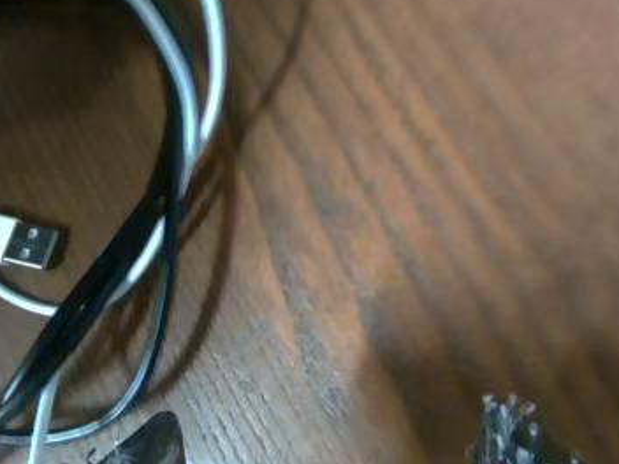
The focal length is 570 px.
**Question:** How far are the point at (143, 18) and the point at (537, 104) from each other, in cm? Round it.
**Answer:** 12 cm.

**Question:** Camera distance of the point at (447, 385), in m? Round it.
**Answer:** 0.15 m.

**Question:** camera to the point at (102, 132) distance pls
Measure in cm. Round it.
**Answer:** 17 cm.

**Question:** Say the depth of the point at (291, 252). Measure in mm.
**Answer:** 158 mm.

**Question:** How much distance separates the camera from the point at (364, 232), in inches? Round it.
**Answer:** 6 in.

